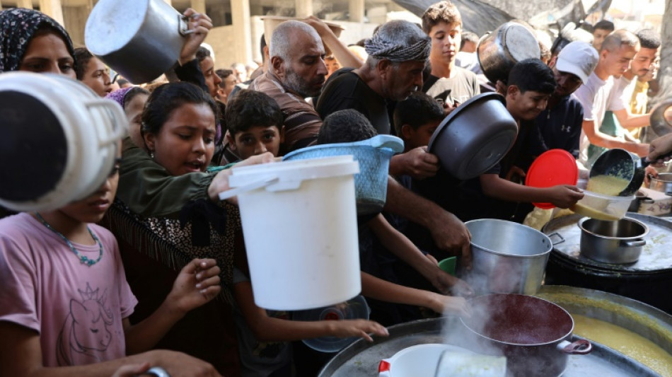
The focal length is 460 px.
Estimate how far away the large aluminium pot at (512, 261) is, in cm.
180.9
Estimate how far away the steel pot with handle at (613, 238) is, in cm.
230.9
